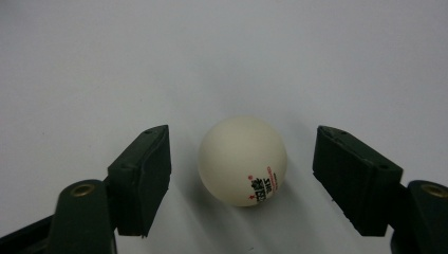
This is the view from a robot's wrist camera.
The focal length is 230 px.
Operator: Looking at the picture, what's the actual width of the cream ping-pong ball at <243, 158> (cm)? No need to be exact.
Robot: 4 cm
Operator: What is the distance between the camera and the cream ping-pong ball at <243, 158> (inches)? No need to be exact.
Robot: 3 in
